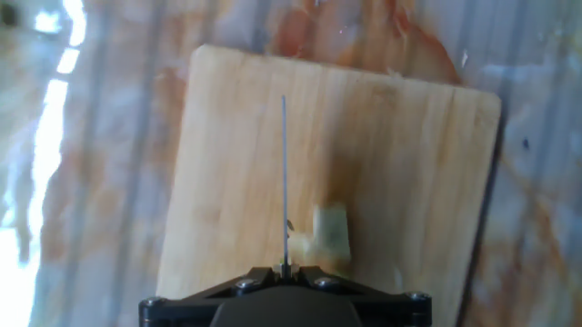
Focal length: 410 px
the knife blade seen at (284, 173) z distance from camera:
12.3 in
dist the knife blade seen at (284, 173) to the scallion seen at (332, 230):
2.3 in
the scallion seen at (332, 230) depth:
12.5 in
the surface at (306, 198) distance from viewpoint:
12.4 in
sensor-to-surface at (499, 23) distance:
12.7 in
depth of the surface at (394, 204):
12.5 in
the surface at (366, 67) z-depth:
12.8 in
